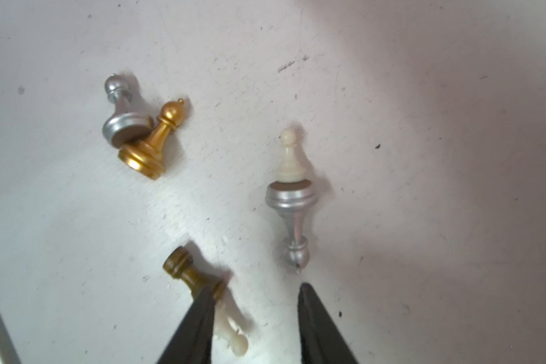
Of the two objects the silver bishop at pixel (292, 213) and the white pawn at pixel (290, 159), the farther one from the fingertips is the white pawn.
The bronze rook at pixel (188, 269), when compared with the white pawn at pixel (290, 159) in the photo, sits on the left.
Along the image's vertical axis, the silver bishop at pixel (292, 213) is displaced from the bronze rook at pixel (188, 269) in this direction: up.
